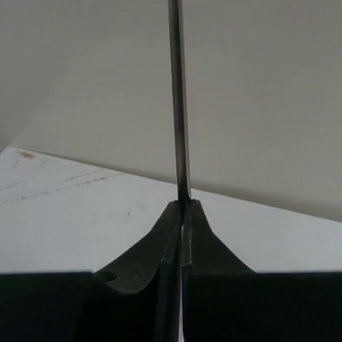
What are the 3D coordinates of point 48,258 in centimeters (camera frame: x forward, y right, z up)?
(45.1, -15.0, -10.8)

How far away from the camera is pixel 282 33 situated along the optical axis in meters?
0.26

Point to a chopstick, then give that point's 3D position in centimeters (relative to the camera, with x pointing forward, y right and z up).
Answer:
(177, 75), at (34.4, 0.7, 9.3)

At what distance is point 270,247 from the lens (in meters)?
0.39

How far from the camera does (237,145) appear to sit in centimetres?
38.4

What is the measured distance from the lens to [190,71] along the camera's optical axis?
1.093 feet

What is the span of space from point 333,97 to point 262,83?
0.06 metres

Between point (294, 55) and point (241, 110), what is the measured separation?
8.2 cm

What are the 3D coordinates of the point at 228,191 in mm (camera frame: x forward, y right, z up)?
(458, 74, -26)

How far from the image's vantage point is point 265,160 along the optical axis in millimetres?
384

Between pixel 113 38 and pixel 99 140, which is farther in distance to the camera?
pixel 99 140

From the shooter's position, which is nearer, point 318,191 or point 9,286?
point 9,286

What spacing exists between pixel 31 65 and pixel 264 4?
0.29m

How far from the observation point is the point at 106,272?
0.261 feet

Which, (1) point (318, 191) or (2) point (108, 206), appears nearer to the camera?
(1) point (318, 191)

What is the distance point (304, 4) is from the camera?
24.0 centimetres

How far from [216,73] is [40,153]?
1.247 feet

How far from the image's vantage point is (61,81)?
0.43m
